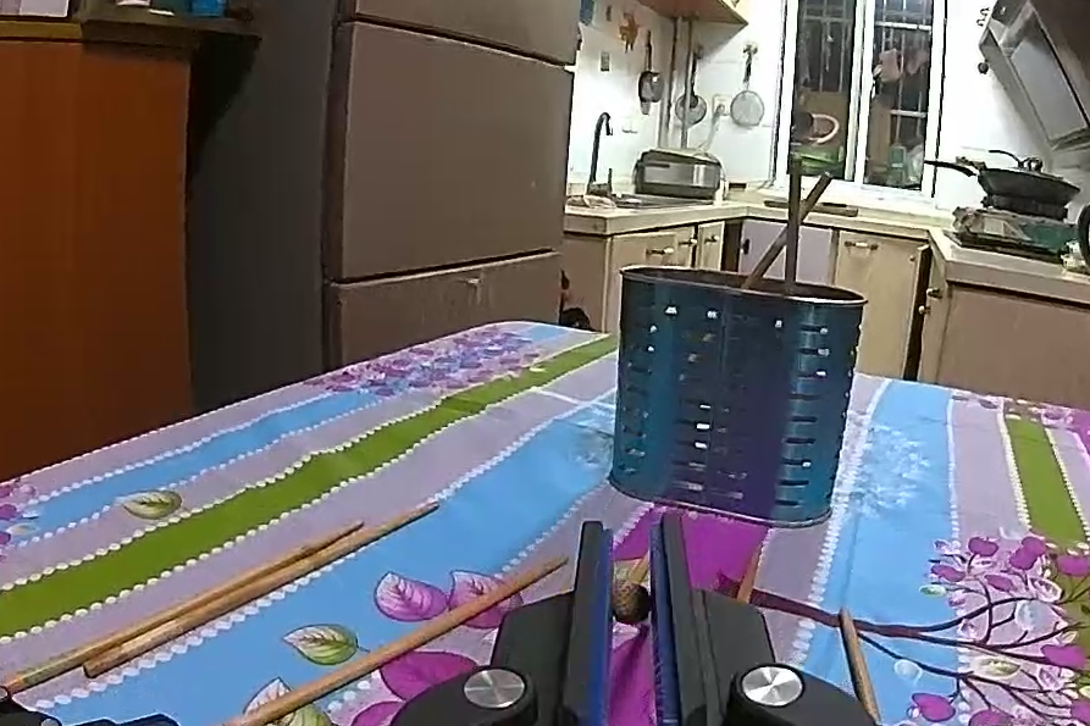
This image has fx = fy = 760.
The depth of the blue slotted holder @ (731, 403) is 0.44 m.
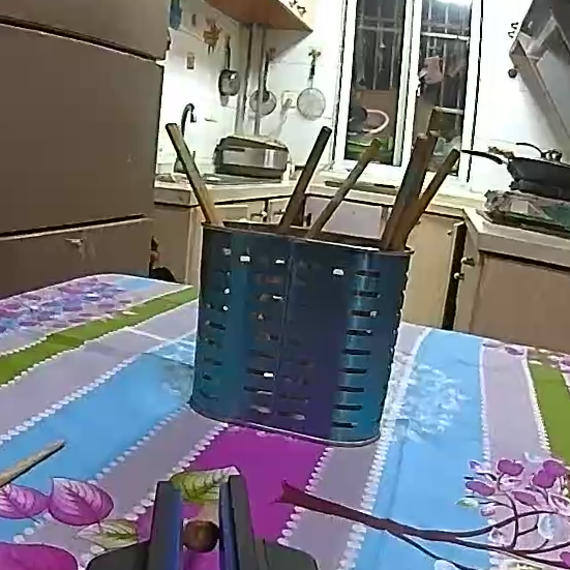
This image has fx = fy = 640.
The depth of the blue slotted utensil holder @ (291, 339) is 0.43 m.
